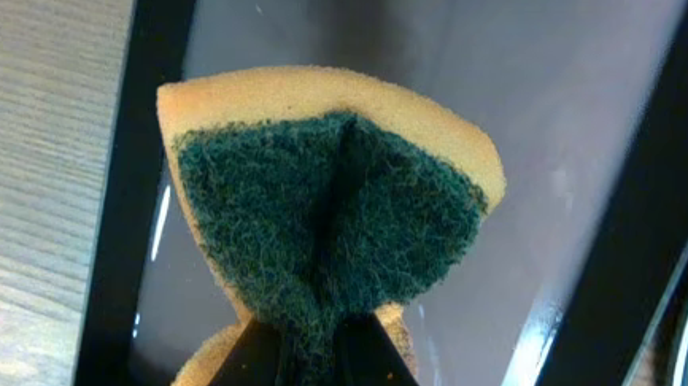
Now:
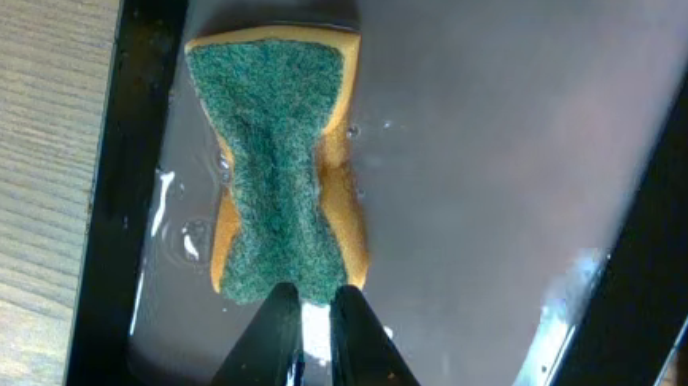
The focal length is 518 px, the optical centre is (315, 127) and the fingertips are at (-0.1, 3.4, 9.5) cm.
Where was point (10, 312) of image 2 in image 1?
[18, 315]
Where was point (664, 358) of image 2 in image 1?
[636, 356]
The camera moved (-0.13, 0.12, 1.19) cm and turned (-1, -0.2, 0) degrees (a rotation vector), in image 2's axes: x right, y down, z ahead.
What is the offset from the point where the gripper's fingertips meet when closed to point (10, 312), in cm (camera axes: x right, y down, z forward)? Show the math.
Match in image 1: (18, 315)
Lens distortion: small, but the point shifts too little to triangulate reliably
Estimated depth ≈ 21.7 cm
Right of the camera ≈ -13.0 cm
Down from the camera ≈ 7.8 cm
Offset = (right, down, depth) − fingertips = (-13.0, 7.8, 21.7) − (-0.1, 3.4, 9.5) = (-12.9, 4.4, 12.2) cm
Between the fingers? no
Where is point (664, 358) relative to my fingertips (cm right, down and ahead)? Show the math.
Match in image 1: (636, 356)
Lens distortion: small
Without the rotation = (636, 356) rotated by (1, 0.2, 0) degrees = (636, 346)
Disparity in x = 636 − 664 = -28 px
Pixels from centre = 636 − 315 = 321 px
Depth = (focal length × move right − pixels from centre × move ahead) / disparity = (518 × (-0.13) − 321 × 1.19) / (-28) = (-67.34 − 381.99) / (-28) = -449.33 / (-28) = 16.0 cm
Right of the camera = (x − centre x) × depth / focal length = (664 − 315) × 16.0 / 518 = 10.8 cm
Down from the camera = (y − centre y) × depth / focal length = (358 − 127) × 16.0 / 518 = 7.1 cm
Offset = (right, down, depth) − fingertips = (10.8, 7.1, 16.0) − (-0.1, 3.4, 9.5) = (10.9, 3.7, 6.5) cm
Between the fingers? no
